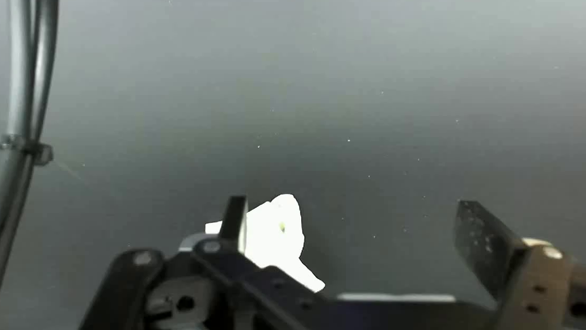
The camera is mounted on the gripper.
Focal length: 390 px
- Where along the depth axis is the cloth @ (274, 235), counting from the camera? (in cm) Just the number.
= 50.6
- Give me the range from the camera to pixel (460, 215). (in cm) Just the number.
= 15.6
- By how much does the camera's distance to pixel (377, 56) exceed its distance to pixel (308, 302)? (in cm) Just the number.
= 40.6
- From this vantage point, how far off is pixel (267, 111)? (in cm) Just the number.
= 50.6
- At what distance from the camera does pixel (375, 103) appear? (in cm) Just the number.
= 51.0
